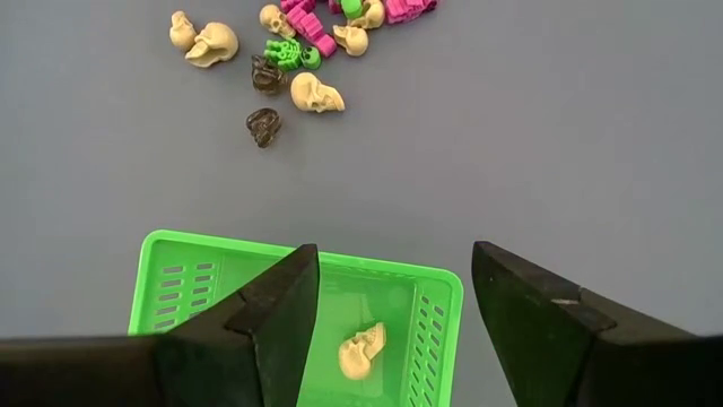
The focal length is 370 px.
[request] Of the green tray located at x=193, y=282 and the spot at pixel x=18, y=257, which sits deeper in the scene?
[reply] Farther: the spot at pixel x=18, y=257
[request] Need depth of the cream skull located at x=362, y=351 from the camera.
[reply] It's 199 millimeters away.
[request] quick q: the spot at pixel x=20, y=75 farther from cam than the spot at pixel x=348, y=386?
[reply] yes
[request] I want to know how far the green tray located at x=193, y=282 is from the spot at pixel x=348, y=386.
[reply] They're about 109 millimeters apart.
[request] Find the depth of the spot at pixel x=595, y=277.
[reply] Close to 209 millimeters.
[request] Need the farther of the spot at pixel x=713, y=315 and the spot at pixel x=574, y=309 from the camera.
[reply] That's the spot at pixel x=713, y=315.
